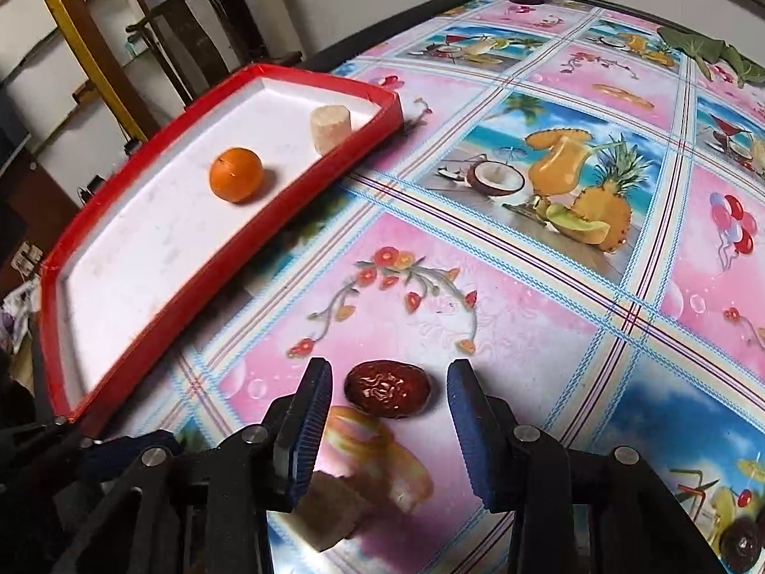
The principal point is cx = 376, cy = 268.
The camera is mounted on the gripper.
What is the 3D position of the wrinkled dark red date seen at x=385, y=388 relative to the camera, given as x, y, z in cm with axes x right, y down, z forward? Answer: [-0.1, 4.0, 12.1]
